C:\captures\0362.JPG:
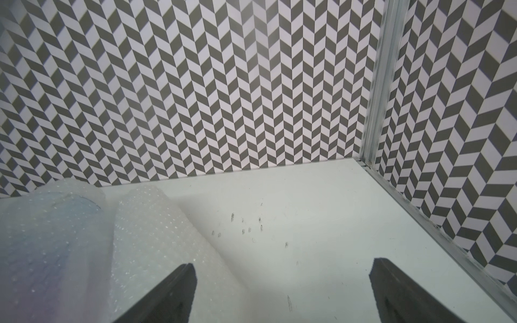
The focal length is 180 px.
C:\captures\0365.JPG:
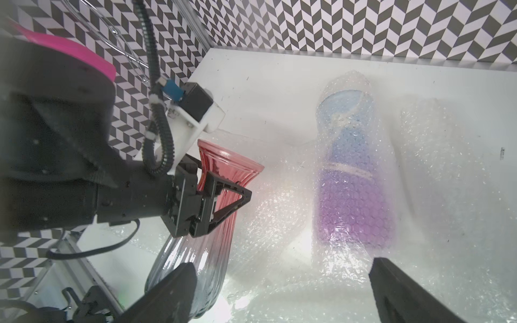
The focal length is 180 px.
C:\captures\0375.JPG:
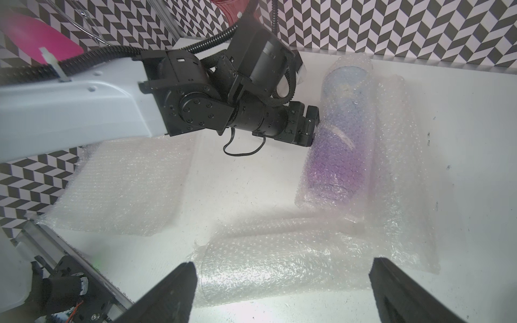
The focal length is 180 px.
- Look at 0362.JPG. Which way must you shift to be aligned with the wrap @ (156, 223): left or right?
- left
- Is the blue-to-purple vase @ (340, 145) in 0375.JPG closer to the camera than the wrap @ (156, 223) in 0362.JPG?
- nope
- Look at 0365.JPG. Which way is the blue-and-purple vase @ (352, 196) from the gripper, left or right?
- right
